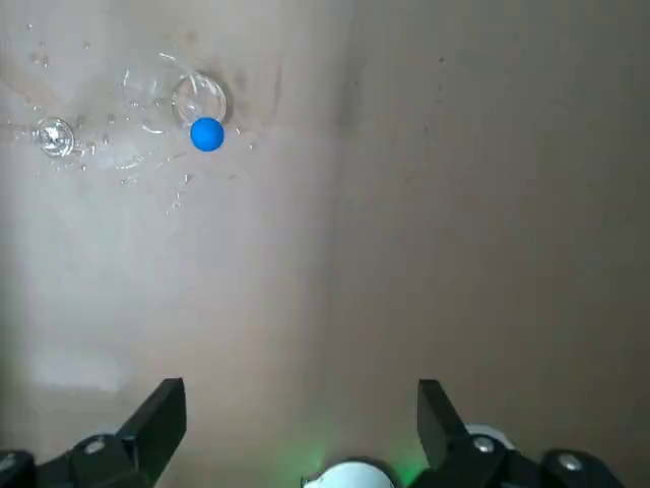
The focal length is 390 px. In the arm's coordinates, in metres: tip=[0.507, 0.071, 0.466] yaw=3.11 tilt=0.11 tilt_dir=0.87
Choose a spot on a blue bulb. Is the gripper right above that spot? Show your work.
Blue bulb: at (206, 132)
Going straight down, the gripper lands at: (342, 220)
Offset right in the image: about -0.128 m
Offset up in the image: about 0.118 m
Image right, in the arm's axes = (cos(yaw), sin(yaw)) = (cos(3.11), sin(3.11)) = (-1.000, 0.032)
Image up, in the arm's axes = (-sin(yaw), cos(yaw)) = (-0.032, -1.000)
Move = offset right * image right + offset up * image up = -0.128 * (-1.000, 0.032) + 0.118 * (-0.032, -1.000) = (0.124, -0.122) m
Target = tip + move = (0.507, 0.071) + (0.124, -0.122) = (0.631, -0.051) m
Distance to move = sqrt(0.124^2 + (-0.122)^2) = 0.174 m
Lined up (within 0.02 m)? 0.174 >= 0.02, so no
